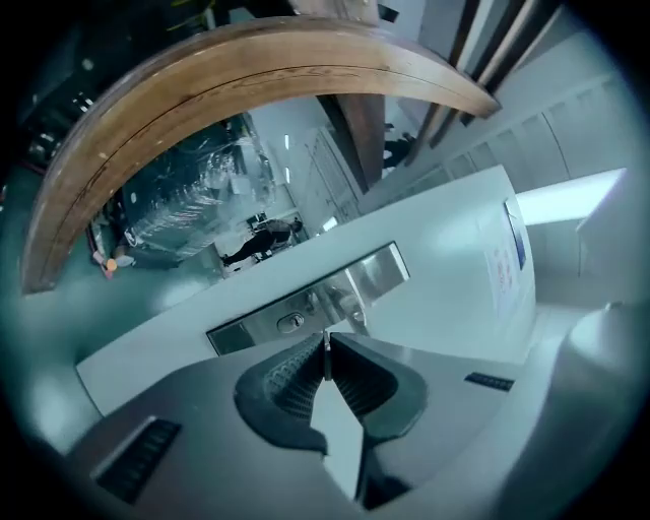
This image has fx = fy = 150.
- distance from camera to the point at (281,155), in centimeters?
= 274.8
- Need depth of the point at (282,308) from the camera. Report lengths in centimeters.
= 20.9
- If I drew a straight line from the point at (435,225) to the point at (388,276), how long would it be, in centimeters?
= 16.7
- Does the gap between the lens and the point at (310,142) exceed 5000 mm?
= no
